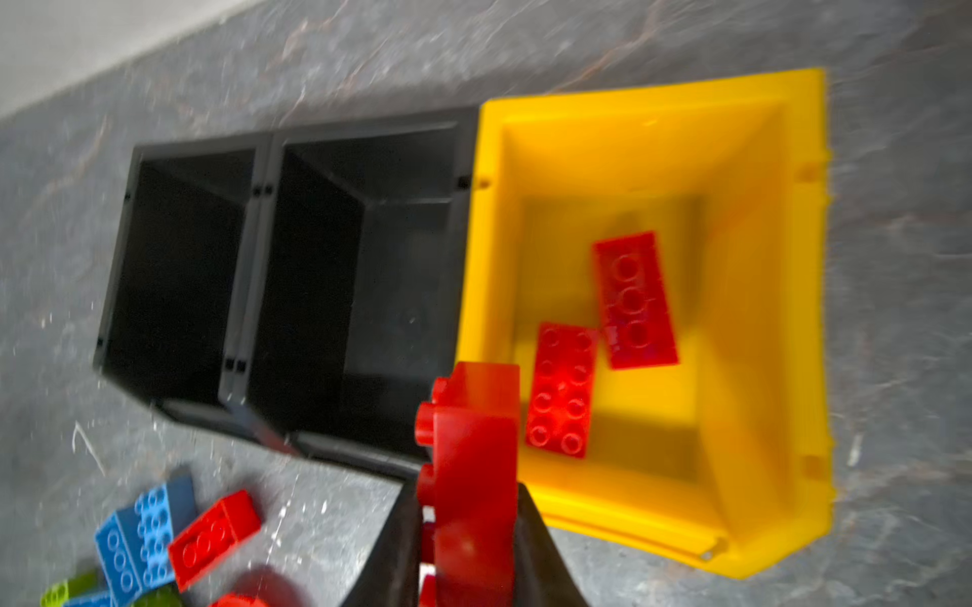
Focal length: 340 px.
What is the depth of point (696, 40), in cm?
20.0
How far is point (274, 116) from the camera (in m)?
0.30
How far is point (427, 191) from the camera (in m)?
0.22
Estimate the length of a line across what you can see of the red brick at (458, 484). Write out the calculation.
Physical size ≈ 2.3 cm
Opposite edges: (417, 484), (517, 484)
Apparent size = 517 - 417 = 100 px
